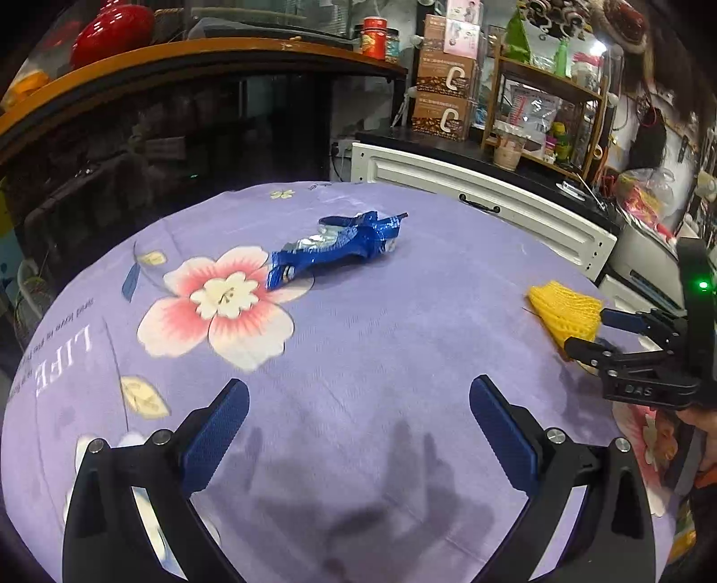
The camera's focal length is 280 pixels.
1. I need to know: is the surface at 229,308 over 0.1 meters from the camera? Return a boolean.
true
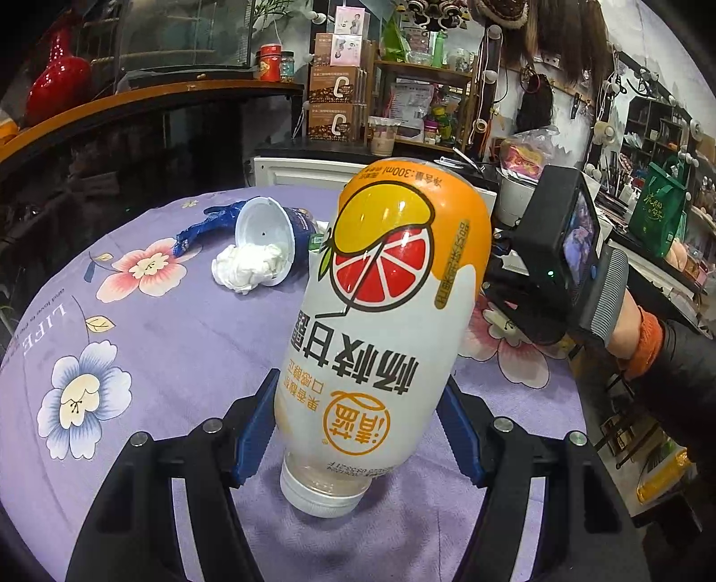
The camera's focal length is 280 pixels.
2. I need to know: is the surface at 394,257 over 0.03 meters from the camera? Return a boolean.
true
